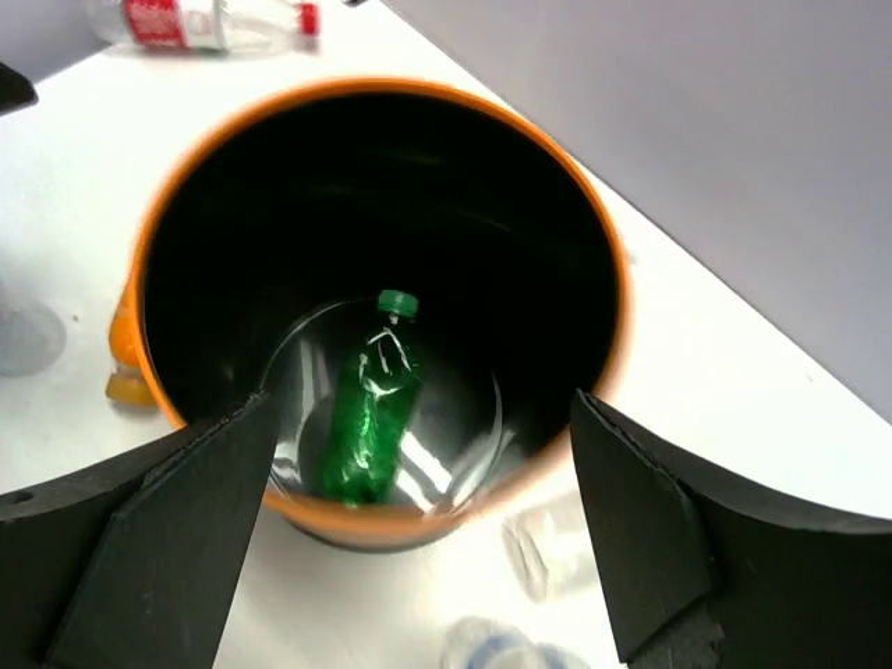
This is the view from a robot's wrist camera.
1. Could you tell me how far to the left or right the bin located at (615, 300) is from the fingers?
Seen from the wrist camera, the bin located at (615, 300) is offset from the fingertips by 8.5 centimetres right.
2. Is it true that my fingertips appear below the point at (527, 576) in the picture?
No.
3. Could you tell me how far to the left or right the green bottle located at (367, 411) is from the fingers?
Seen from the wrist camera, the green bottle located at (367, 411) is offset from the fingertips by 5.8 centimetres left.
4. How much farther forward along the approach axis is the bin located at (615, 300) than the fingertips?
In the pointing direction, the distance still to close between the jaws and the bin located at (615, 300) is 9.7 centimetres.
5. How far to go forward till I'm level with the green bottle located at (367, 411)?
Along the gripper's pointing direction, the green bottle located at (367, 411) lies ahead of the fingertips by 15.0 centimetres.
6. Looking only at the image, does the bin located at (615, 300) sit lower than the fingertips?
No.
